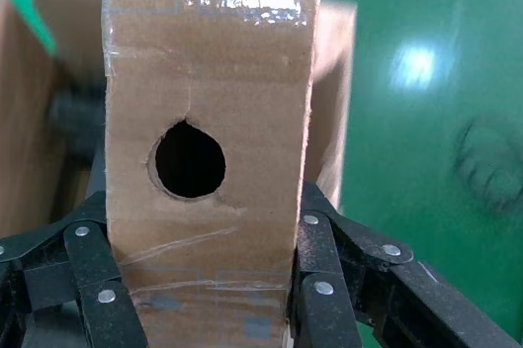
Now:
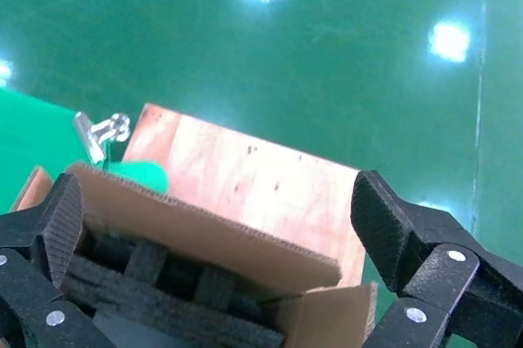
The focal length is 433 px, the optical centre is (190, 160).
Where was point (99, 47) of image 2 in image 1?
out of view
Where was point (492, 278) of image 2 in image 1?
on the gripper
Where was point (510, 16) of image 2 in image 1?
out of view
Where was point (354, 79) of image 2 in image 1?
out of view
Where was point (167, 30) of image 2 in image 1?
out of view
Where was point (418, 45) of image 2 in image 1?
out of view
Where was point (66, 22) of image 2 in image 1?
out of view
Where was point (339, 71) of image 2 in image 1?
out of view
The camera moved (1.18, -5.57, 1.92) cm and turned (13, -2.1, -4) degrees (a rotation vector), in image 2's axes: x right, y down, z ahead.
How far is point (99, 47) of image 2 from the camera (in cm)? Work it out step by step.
Match in image 1: out of view, so can't triangulate
Estimated depth ≈ 56.9 cm
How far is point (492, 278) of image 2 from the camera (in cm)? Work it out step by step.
Match in image 1: it moves with the camera, so can't triangulate
Estimated depth ≈ 9.8 cm
